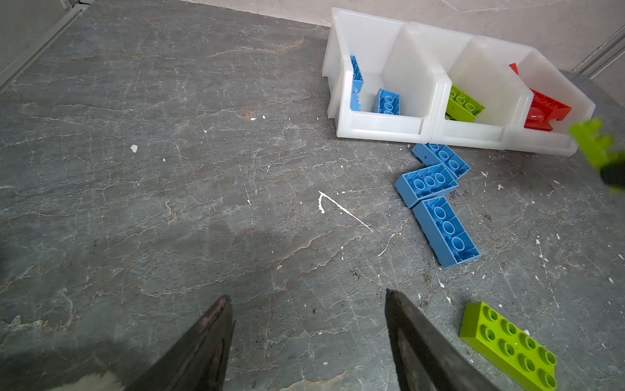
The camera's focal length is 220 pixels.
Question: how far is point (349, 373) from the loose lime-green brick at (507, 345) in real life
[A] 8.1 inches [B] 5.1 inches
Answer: [B] 5.1 inches

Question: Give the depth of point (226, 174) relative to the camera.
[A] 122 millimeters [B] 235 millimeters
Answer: [B] 235 millimeters

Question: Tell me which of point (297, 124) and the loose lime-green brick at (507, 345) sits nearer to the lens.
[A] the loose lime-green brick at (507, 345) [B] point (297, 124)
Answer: [A] the loose lime-green brick at (507, 345)

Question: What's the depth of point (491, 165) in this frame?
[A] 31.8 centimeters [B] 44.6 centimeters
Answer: [A] 31.8 centimeters

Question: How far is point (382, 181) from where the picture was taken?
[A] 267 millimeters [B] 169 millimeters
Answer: [A] 267 millimeters

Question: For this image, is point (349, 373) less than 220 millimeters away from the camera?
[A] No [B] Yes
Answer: [B] Yes

